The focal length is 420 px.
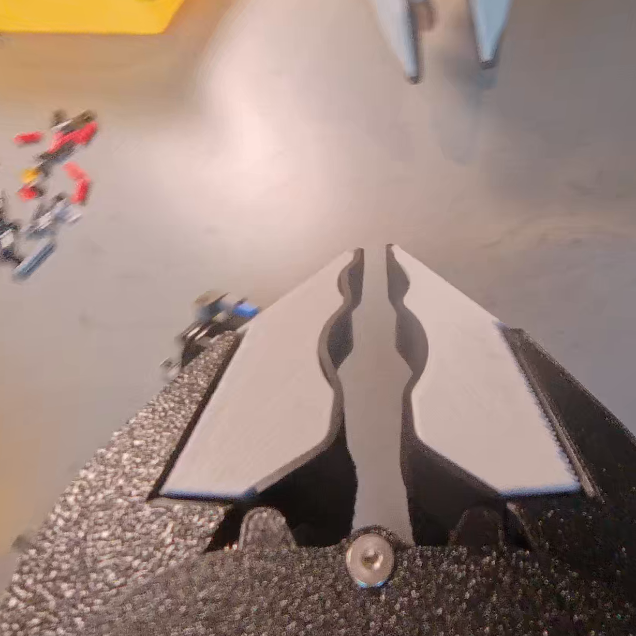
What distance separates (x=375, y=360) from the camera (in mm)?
177

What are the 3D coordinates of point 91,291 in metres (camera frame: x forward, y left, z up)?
(0.236, 0.112, 0.016)

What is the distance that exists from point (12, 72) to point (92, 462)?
1.004 feet

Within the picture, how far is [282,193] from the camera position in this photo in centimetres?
22.4

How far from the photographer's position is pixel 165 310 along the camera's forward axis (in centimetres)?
21.8

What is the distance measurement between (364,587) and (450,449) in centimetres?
2.6

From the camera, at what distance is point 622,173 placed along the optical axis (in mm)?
170

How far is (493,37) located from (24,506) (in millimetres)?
273

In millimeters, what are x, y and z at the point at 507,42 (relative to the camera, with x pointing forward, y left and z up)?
(217, -111, 161)

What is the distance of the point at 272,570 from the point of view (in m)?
0.054

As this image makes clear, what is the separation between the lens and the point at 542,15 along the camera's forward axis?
0.216 metres

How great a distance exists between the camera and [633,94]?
18.2 cm

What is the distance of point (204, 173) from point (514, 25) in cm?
20.0

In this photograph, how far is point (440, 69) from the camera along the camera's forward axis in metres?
0.224

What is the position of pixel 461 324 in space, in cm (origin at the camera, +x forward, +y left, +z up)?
(9.5, -3.5, -0.1)

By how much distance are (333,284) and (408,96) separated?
0.167 metres

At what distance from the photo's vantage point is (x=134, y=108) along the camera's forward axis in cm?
28.4
